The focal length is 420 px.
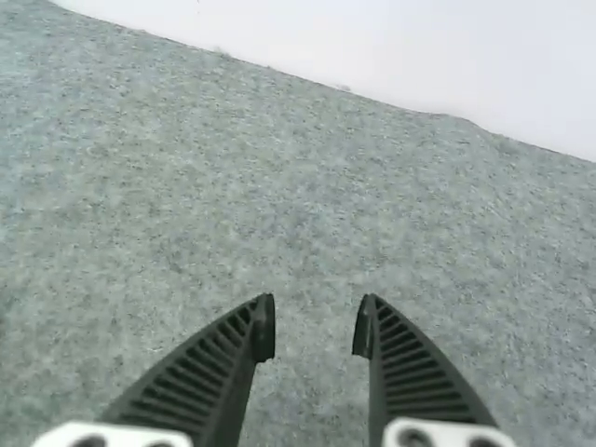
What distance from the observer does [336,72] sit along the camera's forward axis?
40.7cm

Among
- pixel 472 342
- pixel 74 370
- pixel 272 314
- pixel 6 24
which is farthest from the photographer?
pixel 6 24

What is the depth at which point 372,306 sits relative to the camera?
12.6 cm

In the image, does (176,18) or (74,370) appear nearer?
(74,370)

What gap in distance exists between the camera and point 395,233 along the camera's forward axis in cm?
29.3

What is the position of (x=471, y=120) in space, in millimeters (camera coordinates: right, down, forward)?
(165, -103, 419)

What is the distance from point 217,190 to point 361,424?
0.550 ft

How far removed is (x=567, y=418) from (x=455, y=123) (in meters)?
0.265

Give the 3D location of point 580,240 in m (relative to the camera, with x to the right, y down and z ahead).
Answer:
(0.214, 0.013, 0.329)

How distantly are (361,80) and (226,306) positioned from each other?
0.902 feet

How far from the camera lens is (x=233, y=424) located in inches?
3.67

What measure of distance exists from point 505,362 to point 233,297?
6.26 inches

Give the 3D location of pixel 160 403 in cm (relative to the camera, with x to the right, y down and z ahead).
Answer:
(-2.8, 3.5, 8.2)

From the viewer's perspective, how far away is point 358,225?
292 millimetres

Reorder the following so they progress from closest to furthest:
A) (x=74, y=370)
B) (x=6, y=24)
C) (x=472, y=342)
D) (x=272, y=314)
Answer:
(x=272, y=314) → (x=74, y=370) → (x=472, y=342) → (x=6, y=24)

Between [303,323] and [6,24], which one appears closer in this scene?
[303,323]

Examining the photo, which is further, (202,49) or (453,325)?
(202,49)

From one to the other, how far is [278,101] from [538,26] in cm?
22.4

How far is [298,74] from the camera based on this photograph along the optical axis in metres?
0.419

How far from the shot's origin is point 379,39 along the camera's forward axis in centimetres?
37.8

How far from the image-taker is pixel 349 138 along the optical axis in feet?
1.174

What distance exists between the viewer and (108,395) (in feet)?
0.623

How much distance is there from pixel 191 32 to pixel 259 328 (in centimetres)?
37.7
